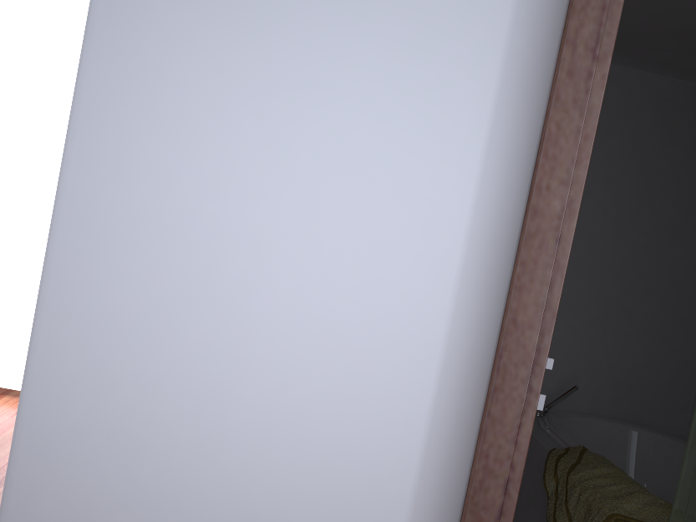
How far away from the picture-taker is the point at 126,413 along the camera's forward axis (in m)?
1.20

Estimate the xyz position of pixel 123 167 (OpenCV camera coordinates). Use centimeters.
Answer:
(-35, -15, 118)

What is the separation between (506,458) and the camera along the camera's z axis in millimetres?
1183

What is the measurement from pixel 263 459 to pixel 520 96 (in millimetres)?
726

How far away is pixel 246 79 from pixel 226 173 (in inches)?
5.9

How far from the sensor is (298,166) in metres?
1.19

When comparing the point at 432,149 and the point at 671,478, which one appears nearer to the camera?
the point at 432,149

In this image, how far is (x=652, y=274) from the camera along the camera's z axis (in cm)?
394

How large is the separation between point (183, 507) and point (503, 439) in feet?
1.74

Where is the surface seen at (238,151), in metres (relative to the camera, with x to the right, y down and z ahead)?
(-0.17, -0.17, 1.18)

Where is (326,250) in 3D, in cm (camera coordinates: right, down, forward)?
(-4, -2, 120)

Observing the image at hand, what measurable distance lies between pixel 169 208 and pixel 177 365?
0.25 m

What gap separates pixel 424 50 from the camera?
1.19m

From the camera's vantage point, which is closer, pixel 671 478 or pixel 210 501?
pixel 210 501

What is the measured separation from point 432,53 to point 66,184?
0.62 metres

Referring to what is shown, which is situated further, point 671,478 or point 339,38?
point 671,478

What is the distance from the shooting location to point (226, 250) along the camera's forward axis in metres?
1.19

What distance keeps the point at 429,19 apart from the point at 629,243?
3.08 metres

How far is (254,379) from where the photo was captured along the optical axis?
1208mm

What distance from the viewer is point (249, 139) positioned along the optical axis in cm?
118

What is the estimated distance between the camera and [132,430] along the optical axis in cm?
121
